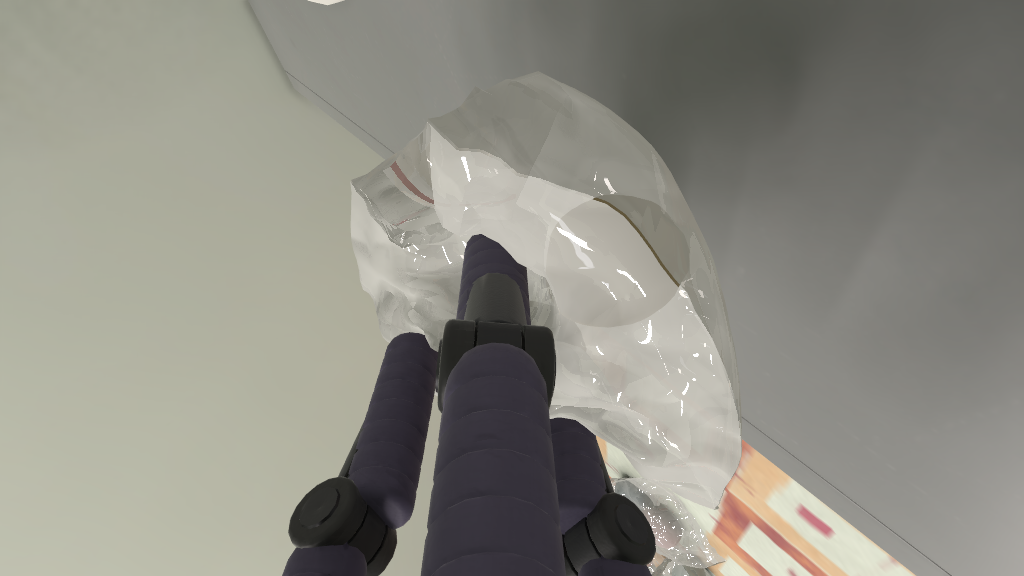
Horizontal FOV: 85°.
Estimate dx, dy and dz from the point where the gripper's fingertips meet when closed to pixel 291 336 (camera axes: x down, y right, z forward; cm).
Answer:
(3.9, -24.2, 49.8)

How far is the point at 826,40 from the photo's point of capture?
11.0cm

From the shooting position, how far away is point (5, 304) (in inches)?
16.61

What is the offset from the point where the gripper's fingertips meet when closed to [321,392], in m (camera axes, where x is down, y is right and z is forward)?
(0.118, -0.237, 0.583)

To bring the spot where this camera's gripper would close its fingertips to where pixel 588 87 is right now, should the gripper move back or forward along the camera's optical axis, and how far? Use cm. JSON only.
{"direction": "forward", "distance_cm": 4.4}

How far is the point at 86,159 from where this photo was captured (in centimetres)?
40.6

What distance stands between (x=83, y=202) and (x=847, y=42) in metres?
0.496

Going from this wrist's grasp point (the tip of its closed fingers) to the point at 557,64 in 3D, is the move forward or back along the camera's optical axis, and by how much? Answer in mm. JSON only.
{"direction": "forward", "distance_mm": 49}

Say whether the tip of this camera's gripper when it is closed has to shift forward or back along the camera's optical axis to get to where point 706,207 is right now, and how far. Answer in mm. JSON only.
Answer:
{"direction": "forward", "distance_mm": 37}

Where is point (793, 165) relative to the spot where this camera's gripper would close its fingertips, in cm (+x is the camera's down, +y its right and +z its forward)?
(-4.5, 7.3, 0.4)

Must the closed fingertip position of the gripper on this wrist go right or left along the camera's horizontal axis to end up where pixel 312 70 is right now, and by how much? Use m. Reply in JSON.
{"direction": "left", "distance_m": 0.135}

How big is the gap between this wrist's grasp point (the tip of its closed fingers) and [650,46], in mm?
90

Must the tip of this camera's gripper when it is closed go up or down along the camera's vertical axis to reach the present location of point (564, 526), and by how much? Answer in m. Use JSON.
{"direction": "down", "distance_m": 0.030}

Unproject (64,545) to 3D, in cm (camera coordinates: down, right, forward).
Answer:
(26.6, -46.3, 57.9)

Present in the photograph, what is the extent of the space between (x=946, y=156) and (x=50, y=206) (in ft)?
1.692

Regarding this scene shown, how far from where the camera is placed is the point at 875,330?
0.478 feet

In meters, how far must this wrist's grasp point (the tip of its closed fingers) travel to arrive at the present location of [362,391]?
0.680

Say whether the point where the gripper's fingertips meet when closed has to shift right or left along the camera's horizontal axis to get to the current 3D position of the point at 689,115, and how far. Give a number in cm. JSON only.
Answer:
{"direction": "right", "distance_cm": 5.3}

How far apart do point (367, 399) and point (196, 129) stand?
445 mm

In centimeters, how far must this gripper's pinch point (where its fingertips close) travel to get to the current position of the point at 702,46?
8.9
